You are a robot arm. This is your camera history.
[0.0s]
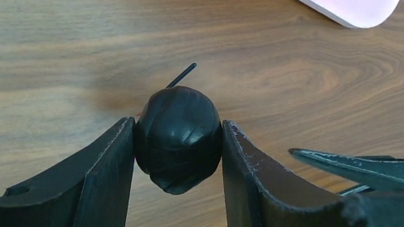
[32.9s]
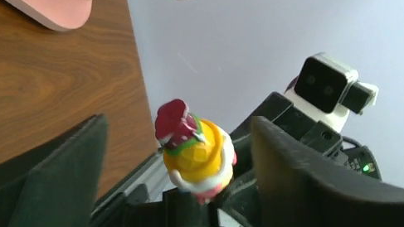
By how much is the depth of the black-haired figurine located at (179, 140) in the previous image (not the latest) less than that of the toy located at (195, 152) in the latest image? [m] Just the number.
0.035
